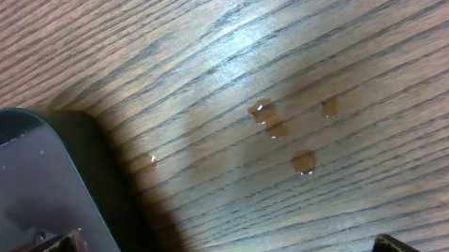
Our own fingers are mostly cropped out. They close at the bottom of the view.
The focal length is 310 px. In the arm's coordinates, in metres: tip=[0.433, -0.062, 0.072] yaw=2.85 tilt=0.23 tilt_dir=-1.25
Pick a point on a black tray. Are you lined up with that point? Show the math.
Black tray: at (10, 173)
Where the gripper would land: (242, 169)
Gap right in the image: about -0.145 m
Gap up in the image: about -0.010 m
Image right, in the arm's axes = (cos(yaw), sin(yaw)) = (cos(2.85), sin(2.85)) = (-0.958, 0.287)
Image up, in the arm's axes = (-sin(yaw), cos(yaw)) = (-0.287, -0.958)
Move = gap right * image right + gap up * image up = -0.145 * (-0.958, 0.287) + (-0.010) * (-0.287, -0.958) = (0.142, -0.032) m
Target = tip + move = (0.433, -0.062) + (0.142, -0.032) = (0.575, -0.094) m
Distance to move = sqrt(0.142^2 + (-0.032)^2) = 0.146 m
Lined up (within 0.02 m)? 0.146 >= 0.02, so no
